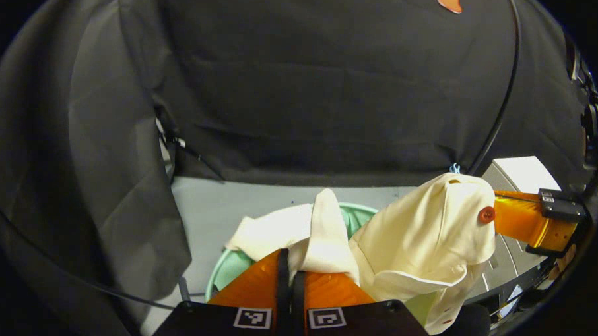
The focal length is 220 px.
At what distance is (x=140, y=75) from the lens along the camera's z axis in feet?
1.688

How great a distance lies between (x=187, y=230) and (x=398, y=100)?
102.2cm

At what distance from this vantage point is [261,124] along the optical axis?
0.797m

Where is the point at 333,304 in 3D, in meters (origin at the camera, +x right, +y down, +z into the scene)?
(0.016, 0.070, 0.076)

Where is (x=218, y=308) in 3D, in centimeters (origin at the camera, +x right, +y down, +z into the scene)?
(-3.2, 6.6, 6.3)

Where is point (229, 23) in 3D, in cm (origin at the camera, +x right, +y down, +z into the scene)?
(-21.3, -51.3, 48.6)

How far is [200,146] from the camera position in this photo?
0.843 meters

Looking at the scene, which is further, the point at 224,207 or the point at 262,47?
the point at 224,207

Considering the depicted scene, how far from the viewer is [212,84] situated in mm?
651

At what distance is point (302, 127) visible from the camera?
2.700 feet

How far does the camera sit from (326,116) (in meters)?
0.792

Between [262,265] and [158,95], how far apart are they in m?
0.821

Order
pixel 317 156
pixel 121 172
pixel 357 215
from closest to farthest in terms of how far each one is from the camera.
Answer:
pixel 357 215
pixel 121 172
pixel 317 156

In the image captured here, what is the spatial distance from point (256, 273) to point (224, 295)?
2.8cm

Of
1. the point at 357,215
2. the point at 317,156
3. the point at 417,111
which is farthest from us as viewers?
the point at 317,156

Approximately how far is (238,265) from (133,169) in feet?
1.762

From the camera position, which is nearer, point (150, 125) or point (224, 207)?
point (150, 125)

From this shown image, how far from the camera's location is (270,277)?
0.325 feet

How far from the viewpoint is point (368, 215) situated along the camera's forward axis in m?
0.354

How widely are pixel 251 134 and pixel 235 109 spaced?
136mm

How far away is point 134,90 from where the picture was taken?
0.509m

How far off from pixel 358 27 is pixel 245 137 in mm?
646

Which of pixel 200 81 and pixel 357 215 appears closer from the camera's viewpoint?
pixel 357 215
